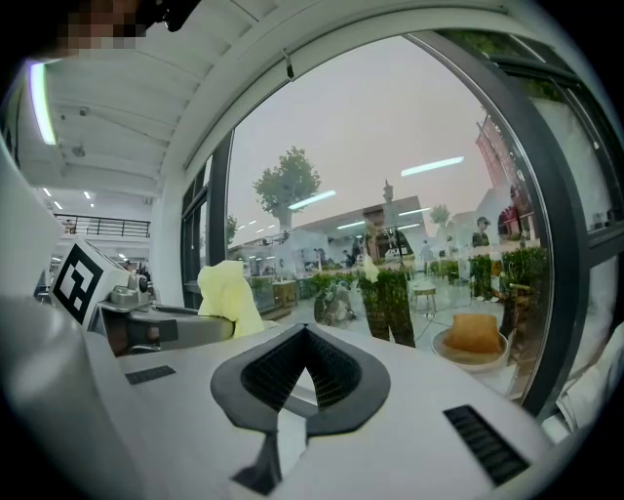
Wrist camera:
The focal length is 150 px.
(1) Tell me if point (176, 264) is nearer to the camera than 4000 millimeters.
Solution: yep
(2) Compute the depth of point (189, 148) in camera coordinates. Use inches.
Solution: 51.1 inches
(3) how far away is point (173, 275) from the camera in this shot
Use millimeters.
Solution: 1562 millimeters
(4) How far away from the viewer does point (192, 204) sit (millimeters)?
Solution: 1304 millimeters
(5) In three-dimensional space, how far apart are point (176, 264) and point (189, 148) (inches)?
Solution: 59.3 inches
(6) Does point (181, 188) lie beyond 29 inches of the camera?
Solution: yep
